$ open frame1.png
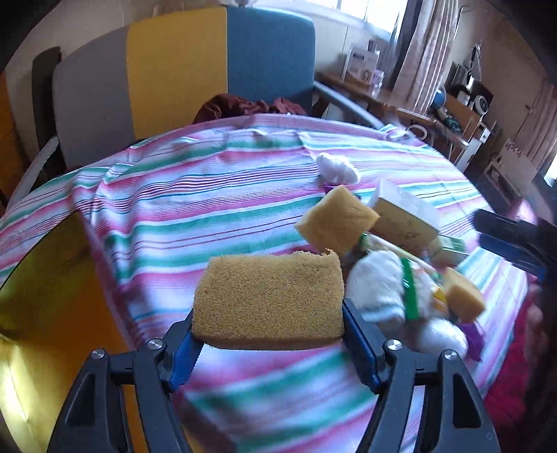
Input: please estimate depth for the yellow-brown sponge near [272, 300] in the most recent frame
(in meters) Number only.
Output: 0.097
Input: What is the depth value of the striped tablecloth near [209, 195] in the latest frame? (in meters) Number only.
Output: 0.257
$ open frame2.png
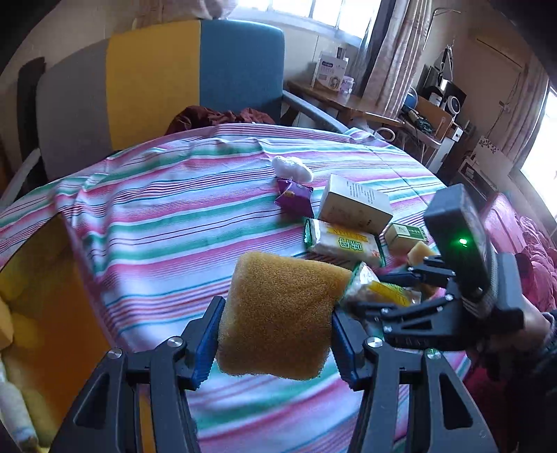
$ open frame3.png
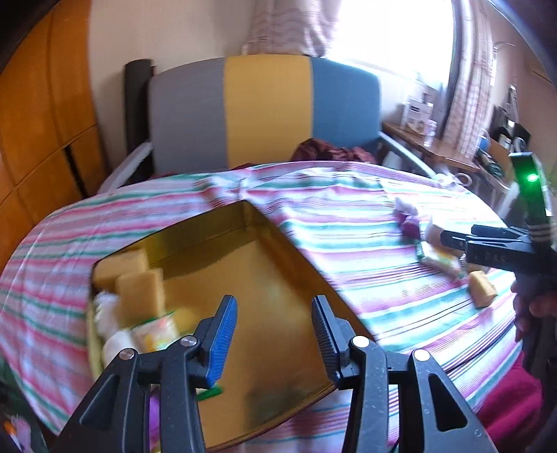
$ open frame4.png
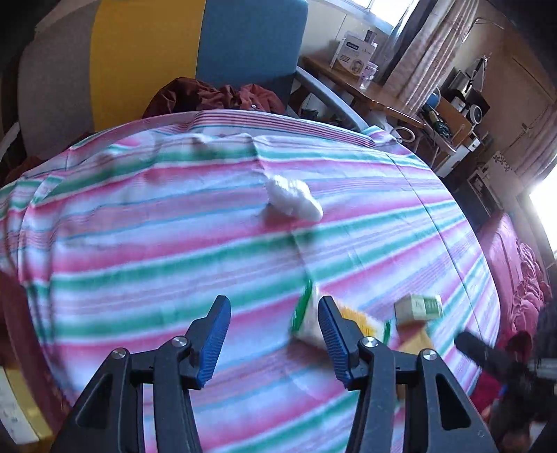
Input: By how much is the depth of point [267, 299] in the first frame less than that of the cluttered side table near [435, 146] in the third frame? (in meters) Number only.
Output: 0.768
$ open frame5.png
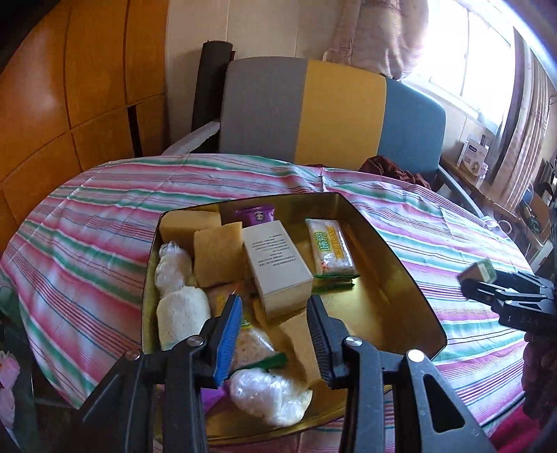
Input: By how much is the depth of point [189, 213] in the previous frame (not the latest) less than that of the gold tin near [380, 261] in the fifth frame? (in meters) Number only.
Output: 0.046
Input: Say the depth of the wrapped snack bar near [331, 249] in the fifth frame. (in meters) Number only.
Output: 0.264
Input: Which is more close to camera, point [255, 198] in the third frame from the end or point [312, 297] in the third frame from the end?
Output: point [312, 297] in the third frame from the end
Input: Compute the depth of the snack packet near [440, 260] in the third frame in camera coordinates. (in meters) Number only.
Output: 0.294
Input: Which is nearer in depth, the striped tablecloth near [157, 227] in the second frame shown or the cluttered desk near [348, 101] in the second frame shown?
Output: striped tablecloth
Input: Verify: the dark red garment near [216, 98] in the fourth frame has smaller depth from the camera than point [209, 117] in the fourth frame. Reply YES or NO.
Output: NO
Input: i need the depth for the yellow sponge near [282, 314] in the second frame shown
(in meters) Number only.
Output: 0.090
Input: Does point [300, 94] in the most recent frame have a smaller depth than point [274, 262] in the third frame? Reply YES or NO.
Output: NO
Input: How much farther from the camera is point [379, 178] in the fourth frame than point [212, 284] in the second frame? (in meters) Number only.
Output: 0.145
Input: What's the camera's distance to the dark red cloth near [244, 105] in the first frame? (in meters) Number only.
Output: 0.484
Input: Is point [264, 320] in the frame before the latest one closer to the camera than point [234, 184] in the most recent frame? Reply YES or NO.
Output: YES
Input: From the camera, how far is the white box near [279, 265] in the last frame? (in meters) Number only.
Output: 0.209
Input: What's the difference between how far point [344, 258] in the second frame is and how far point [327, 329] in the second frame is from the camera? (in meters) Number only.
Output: 0.154
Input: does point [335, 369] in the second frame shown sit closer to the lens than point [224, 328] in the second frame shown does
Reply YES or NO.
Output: NO
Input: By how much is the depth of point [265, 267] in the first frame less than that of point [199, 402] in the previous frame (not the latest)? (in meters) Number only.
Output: 0.023
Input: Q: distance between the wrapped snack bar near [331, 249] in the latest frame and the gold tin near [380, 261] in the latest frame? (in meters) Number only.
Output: 0.071
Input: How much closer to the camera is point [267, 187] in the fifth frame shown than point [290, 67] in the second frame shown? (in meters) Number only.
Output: 0.531
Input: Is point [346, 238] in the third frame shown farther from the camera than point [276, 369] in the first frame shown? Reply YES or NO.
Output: YES
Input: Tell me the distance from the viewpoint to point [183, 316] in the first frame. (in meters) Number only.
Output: 0.165
